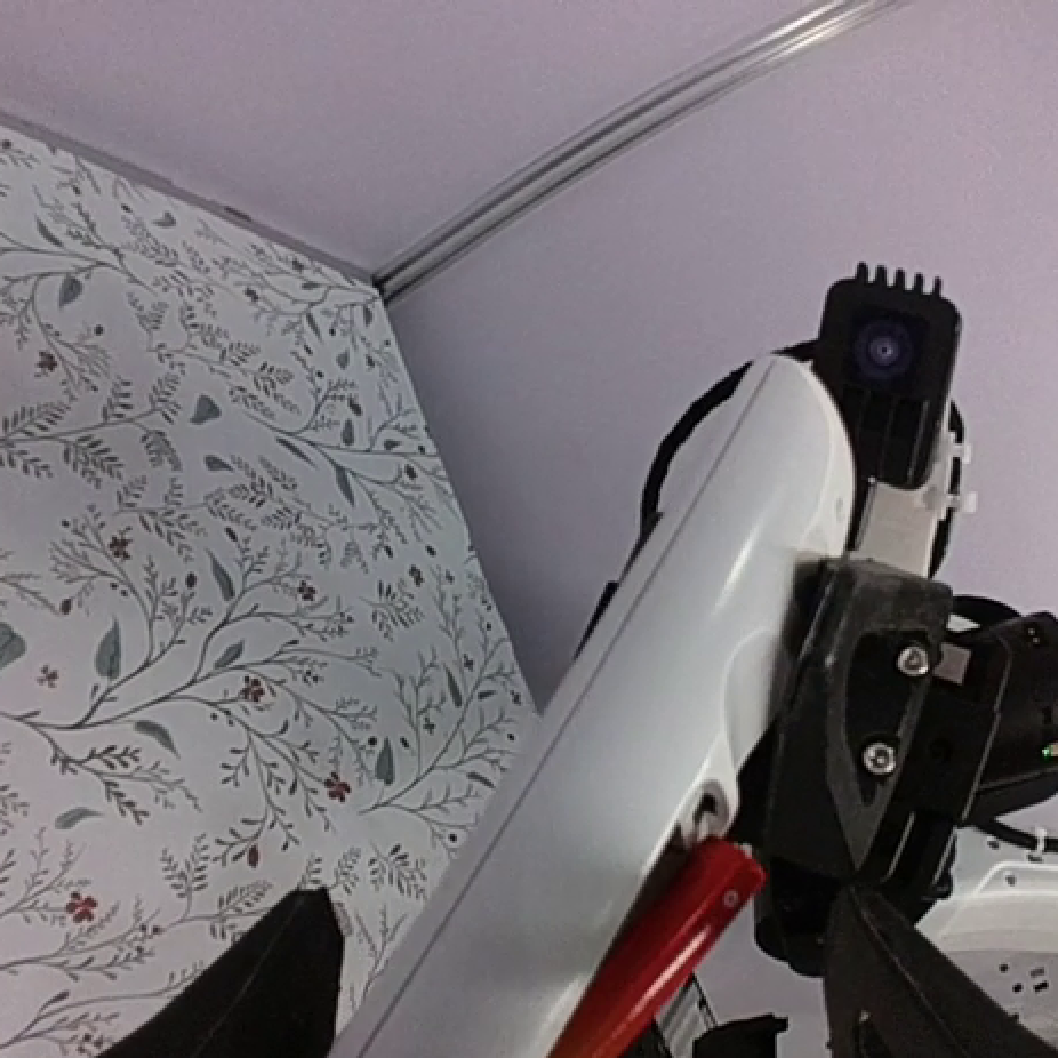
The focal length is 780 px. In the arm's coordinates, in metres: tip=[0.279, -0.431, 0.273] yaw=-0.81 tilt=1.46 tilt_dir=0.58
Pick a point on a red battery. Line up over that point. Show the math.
Red battery: pixel (656, 960)
Going straight down, the gripper lands at: (583, 940)
Offset right in the picture ≈ 0.000 m
Offset up in the picture ≈ -0.006 m
Picture right, in the arm's axes = (cos(yaw), sin(yaw)) = (cos(-0.81), sin(-0.81)) = (0.689, -0.724)
Picture up, in the arm's axes = (-sin(yaw), cos(yaw)) = (0.724, 0.689)
Move = offset right × picture right + offset up × picture up = 0.000 × (0.689, -0.724) + (-0.006) × (0.724, 0.689) = (-0.004, -0.004) m
Target = tip + move = (0.279, -0.431) + (-0.004, -0.004) = (0.275, -0.435) m
Length of the move = √((-0.004)² + (-0.004)²) = 0.006 m
Already lined up (within 0.02 m)? 0.006 < 0.02, so yes
